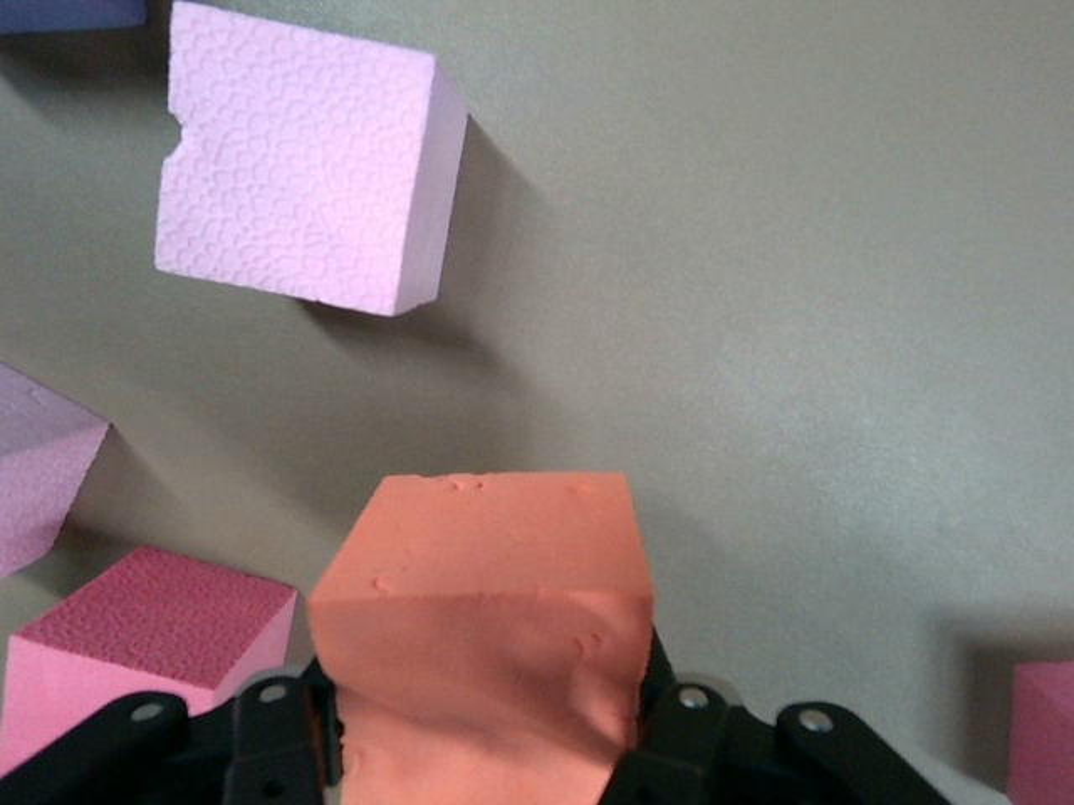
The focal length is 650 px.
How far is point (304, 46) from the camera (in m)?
0.14
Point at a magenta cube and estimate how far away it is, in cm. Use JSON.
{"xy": [307, 183], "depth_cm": 15.1}
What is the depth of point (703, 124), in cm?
20.3
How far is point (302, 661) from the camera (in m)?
0.25
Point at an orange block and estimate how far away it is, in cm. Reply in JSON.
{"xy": [482, 602], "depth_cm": 10.9}
